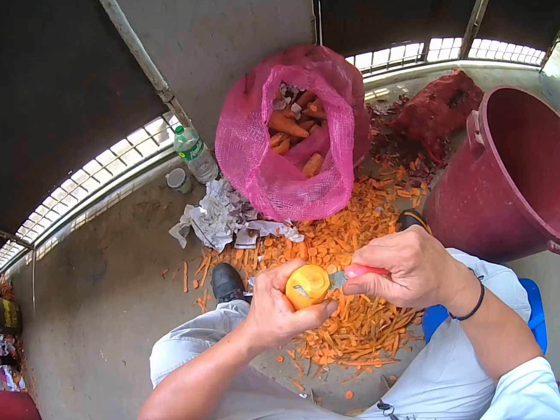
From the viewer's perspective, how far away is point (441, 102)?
0.902m

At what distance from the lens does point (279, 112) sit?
701 millimetres

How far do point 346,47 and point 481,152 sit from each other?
29.41 inches

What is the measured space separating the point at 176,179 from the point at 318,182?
622 mm

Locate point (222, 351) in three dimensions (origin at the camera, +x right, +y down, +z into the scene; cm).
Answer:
(-7.6, 17.2, 28.4)

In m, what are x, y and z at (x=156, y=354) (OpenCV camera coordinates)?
(-0.215, 0.235, 0.354)

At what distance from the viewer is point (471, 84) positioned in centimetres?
92.6

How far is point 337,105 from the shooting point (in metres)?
0.594

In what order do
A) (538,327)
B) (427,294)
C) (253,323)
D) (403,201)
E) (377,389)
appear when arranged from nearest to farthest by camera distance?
(427,294), (253,323), (538,327), (377,389), (403,201)

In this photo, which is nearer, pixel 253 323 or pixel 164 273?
pixel 253 323

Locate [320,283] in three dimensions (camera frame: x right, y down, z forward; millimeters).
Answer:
(39, 72, 248)

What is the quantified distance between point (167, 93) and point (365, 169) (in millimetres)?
825

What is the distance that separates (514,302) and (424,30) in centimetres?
130.0

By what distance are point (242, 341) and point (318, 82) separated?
1.872 feet

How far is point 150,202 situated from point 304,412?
103.6cm

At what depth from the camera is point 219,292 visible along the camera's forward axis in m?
0.832

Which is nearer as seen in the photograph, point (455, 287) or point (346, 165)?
point (455, 287)

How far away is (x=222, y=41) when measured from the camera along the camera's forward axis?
0.665 m

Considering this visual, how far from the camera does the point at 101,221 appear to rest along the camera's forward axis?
111.9 centimetres

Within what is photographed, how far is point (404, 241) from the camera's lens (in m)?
0.244

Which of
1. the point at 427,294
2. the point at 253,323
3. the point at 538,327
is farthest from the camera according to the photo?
the point at 538,327

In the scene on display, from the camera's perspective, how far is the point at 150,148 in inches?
46.42

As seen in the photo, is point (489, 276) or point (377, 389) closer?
point (489, 276)
